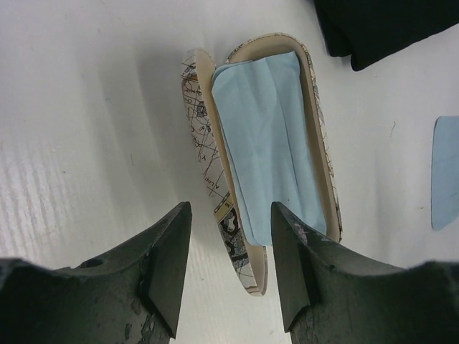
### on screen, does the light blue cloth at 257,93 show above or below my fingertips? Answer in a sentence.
The light blue cloth at 257,93 appears above the fingertips in the frame.

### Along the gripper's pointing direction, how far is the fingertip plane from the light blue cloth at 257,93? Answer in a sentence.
Ignoring sideways offset, the light blue cloth at 257,93 is ahead of the fingertips along the gripper's axis by 8.1 cm.

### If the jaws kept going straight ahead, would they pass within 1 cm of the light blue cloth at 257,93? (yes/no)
no

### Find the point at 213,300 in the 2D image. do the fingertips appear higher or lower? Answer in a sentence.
In the 2D image, the fingertips appear higher than the point at 213,300.

